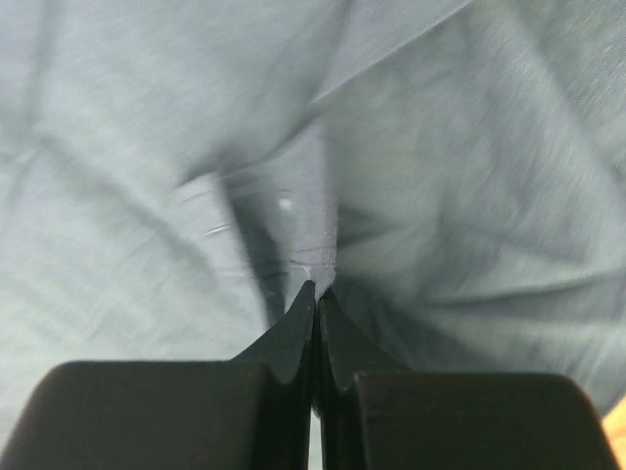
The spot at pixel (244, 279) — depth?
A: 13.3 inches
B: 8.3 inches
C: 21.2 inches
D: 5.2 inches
B: 8.3 inches
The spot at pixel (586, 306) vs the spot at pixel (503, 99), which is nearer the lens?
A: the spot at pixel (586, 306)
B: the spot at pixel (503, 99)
B: the spot at pixel (503, 99)
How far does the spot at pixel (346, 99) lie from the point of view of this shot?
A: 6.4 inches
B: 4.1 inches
A: 6.4 inches
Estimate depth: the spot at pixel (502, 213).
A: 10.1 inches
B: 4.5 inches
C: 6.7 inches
C: 6.7 inches
